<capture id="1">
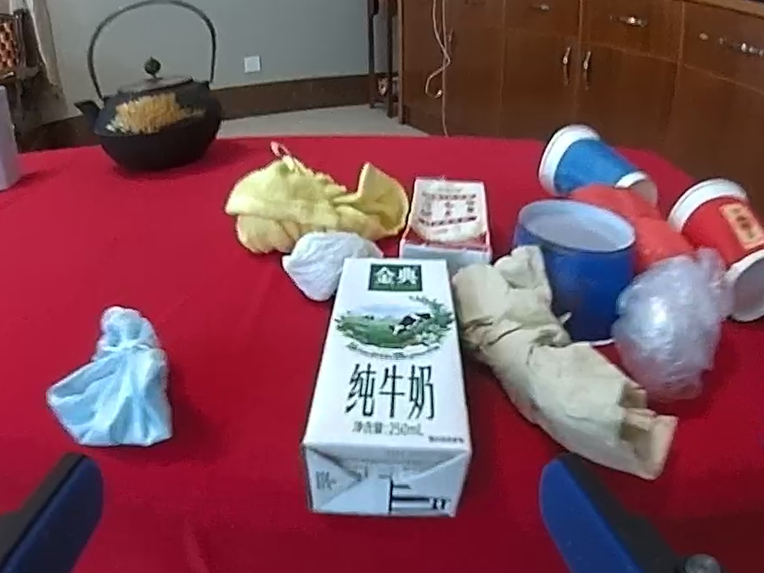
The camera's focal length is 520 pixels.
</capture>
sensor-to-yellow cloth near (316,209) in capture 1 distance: 0.324 m
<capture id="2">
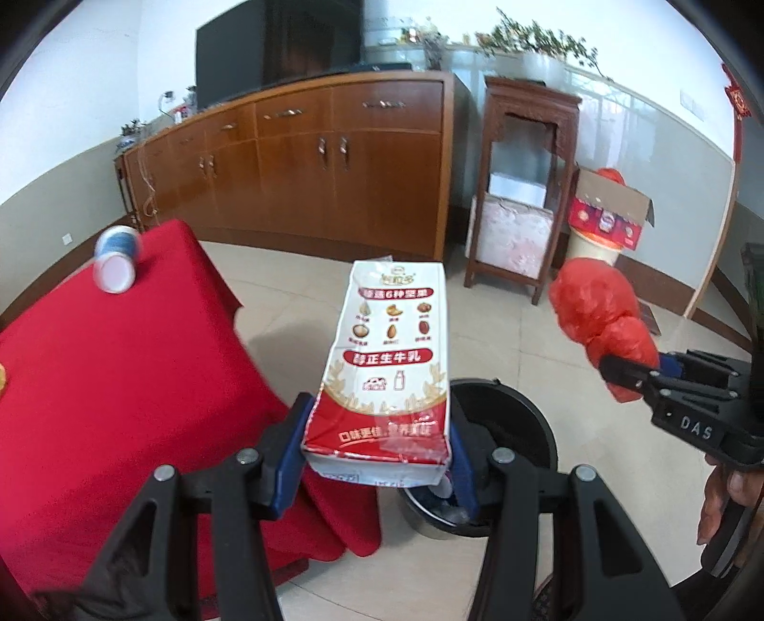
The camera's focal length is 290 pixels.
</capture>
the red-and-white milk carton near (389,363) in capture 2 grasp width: 0.048 m
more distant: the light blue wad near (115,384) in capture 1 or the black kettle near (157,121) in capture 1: The black kettle
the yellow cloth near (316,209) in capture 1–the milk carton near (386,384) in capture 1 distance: 0.171 m
